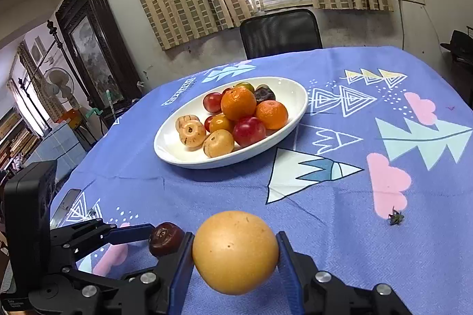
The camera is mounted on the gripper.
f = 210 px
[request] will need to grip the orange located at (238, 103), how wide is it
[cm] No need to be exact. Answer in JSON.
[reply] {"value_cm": 5}
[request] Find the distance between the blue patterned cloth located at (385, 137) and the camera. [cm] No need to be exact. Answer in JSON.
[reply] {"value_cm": 22}
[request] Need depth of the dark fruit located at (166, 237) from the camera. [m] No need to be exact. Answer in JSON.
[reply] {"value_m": 0.20}
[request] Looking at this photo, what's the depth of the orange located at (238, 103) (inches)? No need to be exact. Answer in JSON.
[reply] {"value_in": 10}
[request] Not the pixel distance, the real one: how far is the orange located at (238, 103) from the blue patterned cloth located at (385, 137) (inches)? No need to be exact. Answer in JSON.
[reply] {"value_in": 8}
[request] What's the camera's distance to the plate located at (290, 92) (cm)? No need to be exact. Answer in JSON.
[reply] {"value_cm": 32}
